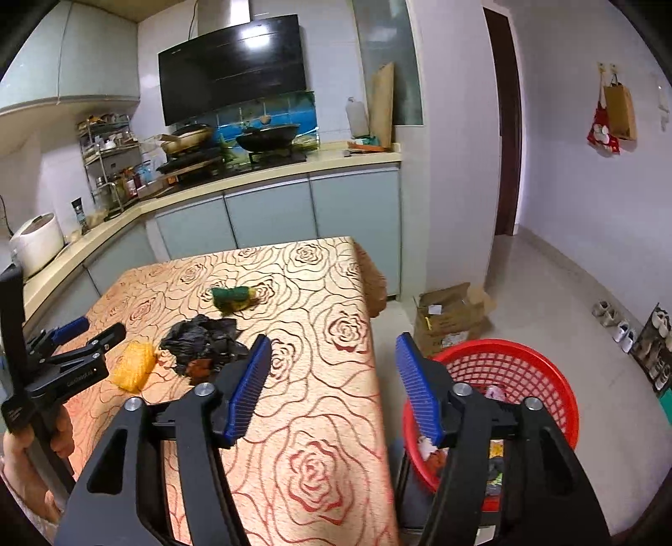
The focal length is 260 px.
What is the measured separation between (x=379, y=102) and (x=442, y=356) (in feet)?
3.642

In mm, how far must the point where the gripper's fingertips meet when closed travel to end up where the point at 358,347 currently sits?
174

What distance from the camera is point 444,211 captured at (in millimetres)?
840

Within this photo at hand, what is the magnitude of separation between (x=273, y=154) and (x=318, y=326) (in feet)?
3.687

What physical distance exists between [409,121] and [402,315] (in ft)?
3.040

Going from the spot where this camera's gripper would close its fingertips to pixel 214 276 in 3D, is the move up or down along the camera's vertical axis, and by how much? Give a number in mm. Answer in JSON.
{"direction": "up", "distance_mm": 35}

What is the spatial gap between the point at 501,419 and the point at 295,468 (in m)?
0.188

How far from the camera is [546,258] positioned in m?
1.528

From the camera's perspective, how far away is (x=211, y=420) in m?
0.064

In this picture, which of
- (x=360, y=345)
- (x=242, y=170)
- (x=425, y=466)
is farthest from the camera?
(x=242, y=170)

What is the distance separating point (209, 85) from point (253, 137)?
1.846 feet

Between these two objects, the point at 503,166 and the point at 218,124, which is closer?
the point at 218,124

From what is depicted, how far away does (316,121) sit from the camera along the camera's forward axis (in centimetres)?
132.9

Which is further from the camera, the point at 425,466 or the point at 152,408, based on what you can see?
the point at 425,466

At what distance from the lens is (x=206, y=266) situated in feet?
1.718

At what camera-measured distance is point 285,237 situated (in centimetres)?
110.3

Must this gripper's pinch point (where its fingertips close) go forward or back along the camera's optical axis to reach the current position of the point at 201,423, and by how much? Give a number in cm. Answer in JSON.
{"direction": "back", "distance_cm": 7.0}

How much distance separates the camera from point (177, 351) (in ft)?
0.792

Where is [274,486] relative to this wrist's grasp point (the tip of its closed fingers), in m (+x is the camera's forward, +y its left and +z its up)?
(0.032, 0.051, -0.143)

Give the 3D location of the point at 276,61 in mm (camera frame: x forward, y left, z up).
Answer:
(1019, 314, 1161)

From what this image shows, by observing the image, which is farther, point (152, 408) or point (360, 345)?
point (360, 345)

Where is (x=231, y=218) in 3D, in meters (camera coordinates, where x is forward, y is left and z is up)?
(1.023, 0.437, 0.244)

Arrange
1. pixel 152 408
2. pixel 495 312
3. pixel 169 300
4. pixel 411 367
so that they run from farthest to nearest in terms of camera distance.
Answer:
pixel 495 312 > pixel 169 300 > pixel 411 367 > pixel 152 408

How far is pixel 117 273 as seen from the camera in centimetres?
74.9

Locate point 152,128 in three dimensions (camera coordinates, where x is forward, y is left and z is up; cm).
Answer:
(113.5, 114.8, 93.2)

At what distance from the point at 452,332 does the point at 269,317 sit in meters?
0.831

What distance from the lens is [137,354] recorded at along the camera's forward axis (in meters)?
0.279
